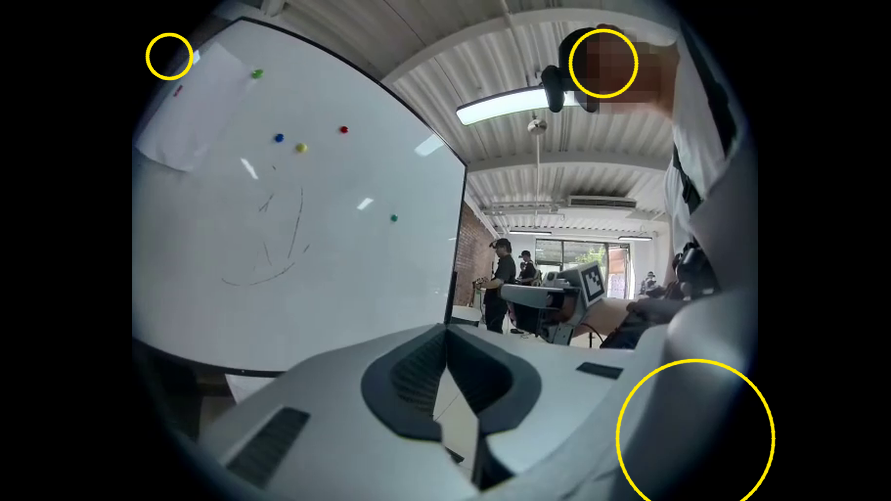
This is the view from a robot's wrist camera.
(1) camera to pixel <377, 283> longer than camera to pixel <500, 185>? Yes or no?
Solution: No
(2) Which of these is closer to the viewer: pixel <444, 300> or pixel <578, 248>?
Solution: Pixel <444, 300>
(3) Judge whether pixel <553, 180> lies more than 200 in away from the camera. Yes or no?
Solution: No
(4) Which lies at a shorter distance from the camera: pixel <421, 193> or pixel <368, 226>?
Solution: Pixel <368, 226>
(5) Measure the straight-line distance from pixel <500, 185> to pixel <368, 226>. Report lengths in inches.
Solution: 127.8 in
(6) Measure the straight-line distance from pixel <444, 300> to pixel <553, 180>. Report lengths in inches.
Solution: 123.2 in
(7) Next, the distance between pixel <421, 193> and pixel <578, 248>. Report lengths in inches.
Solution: 224.8 in
